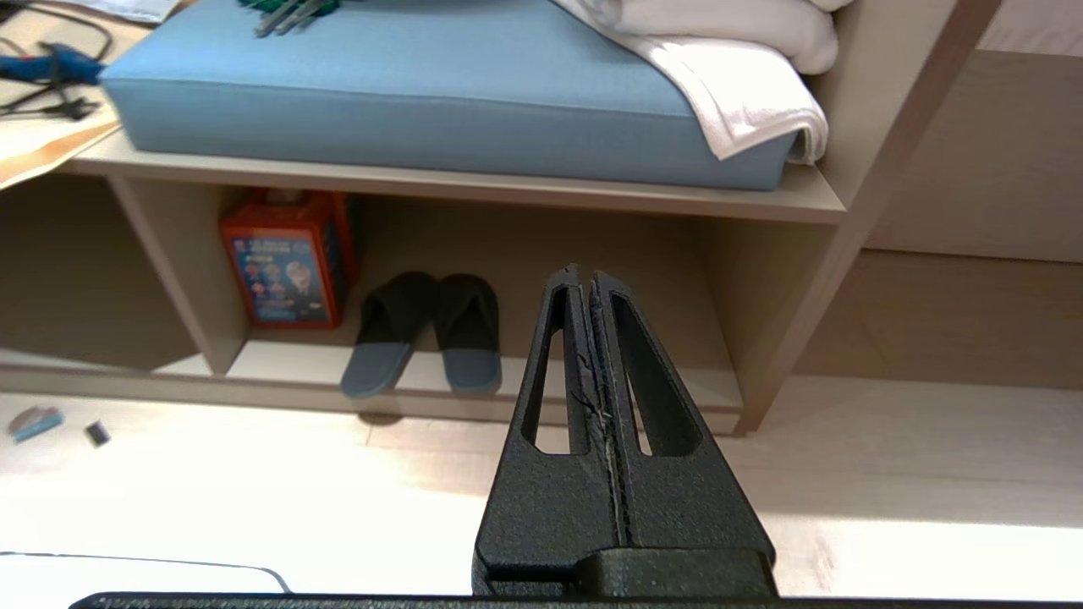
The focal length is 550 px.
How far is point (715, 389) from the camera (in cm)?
83.9
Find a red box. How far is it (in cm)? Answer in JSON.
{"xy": [280, 238], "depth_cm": 77.0}
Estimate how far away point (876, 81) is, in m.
0.549
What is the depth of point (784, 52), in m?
0.617
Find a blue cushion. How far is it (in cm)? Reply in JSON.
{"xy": [460, 85], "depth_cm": 55.2}
